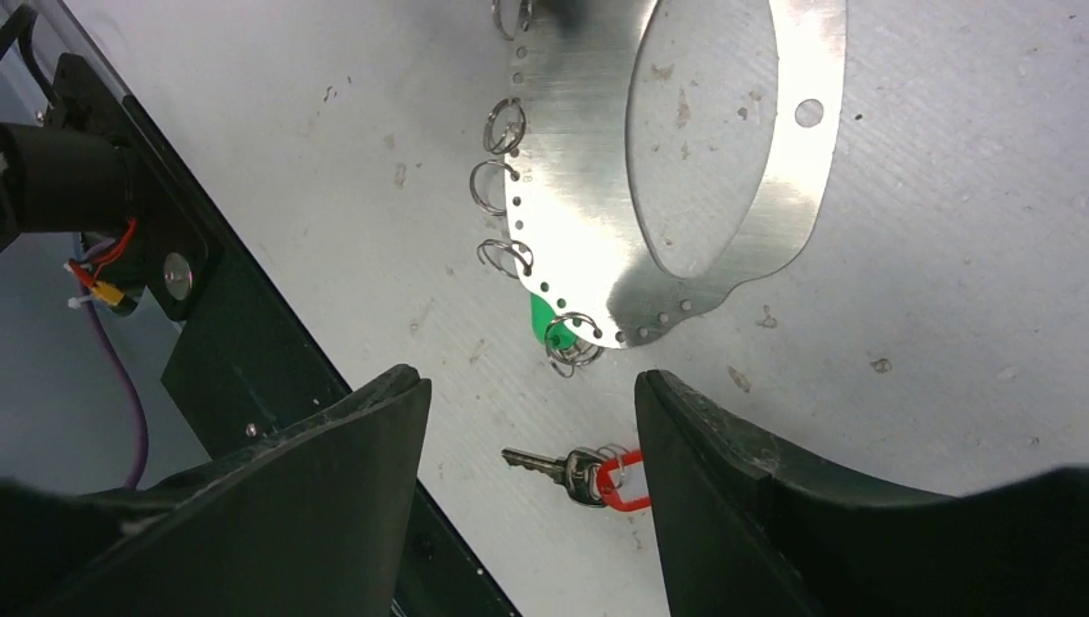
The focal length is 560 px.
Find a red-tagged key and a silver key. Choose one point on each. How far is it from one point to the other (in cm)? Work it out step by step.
Red-tagged key: pixel (622, 478), depth ≈ 22.2 cm
Silver key: pixel (569, 469), depth ≈ 23.7 cm
Offset in the image plane ≈ 2.0 cm
Depth offset = 23.7 - 22.2 = 1.5 cm
Distance = √(offset in the image plane² + depth offset²) = √(2.0² + 1.5²) = 2.5 cm
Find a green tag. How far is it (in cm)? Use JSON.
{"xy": [542, 314], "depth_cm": 23.5}
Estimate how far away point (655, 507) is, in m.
0.12
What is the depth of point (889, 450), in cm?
18.1
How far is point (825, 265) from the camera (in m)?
0.18
